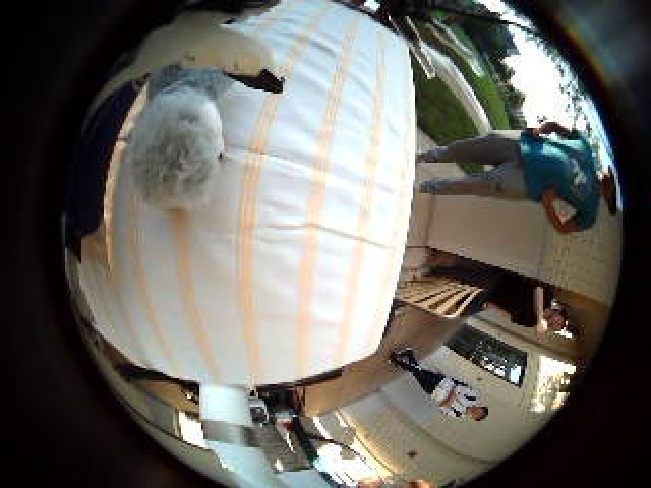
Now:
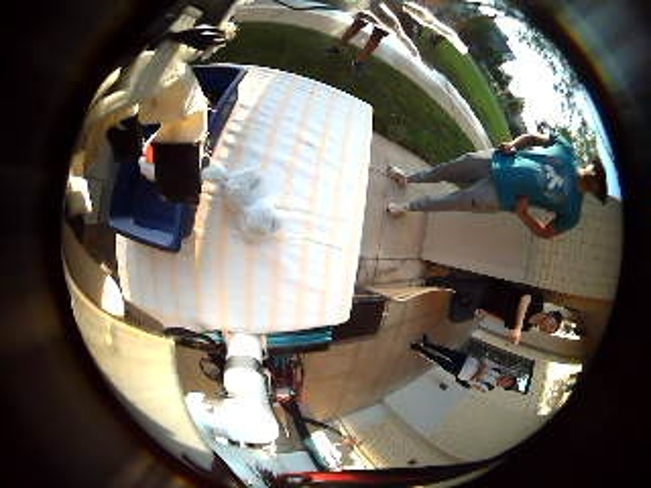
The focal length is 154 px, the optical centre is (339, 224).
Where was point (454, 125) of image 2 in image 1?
[461, 108]
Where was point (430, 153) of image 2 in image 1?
[437, 133]
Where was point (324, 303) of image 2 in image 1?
[345, 339]
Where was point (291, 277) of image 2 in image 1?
[283, 308]
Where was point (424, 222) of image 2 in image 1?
[431, 206]
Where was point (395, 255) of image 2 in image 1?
hidden
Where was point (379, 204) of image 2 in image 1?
hidden
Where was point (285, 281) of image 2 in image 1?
[271, 316]
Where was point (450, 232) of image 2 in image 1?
[460, 219]
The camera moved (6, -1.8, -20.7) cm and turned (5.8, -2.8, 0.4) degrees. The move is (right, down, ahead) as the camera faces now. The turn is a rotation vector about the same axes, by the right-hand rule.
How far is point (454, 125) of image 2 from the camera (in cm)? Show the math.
Match in image 1: (461, 108)
Lens distortion: too large to triangulate
Depth ~ 206.5 cm
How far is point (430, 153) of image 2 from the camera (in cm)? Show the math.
Match in image 1: (437, 133)
Lens distortion: too large to triangulate
Depth ~ 170.1 cm
